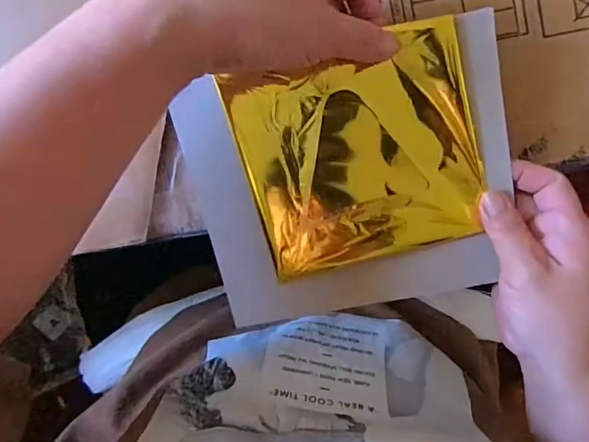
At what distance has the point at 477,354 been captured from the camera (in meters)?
0.365

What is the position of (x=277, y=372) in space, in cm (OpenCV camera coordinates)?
(-1.0, 10.3, 33.0)

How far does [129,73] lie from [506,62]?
22.3 centimetres

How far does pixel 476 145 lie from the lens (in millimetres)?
275

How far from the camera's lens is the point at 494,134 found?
0.272m

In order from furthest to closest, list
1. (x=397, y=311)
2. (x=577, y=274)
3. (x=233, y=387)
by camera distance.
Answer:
(x=397, y=311)
(x=233, y=387)
(x=577, y=274)

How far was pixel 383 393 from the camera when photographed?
0.330 m

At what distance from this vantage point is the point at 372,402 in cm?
32.1

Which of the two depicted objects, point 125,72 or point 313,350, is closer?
point 125,72

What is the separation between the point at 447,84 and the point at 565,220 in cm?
10.4

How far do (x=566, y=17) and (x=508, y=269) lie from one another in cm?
16.8

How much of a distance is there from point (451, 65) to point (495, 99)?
1.31 inches

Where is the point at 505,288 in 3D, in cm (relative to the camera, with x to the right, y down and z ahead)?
(12.2, 3.9, 26.4)

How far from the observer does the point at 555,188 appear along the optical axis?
10.57 inches

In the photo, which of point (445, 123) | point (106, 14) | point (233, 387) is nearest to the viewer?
point (106, 14)

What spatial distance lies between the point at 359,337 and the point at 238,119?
7.50 inches

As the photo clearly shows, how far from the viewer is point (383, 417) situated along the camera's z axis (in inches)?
12.04

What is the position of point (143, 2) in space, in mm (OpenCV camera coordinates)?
(-59, -87, 198)

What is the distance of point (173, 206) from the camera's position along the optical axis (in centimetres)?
31.5

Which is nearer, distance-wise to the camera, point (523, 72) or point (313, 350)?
point (523, 72)

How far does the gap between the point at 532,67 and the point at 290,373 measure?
0.258 metres

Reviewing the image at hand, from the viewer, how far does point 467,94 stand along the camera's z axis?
0.268m

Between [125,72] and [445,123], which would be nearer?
[125,72]
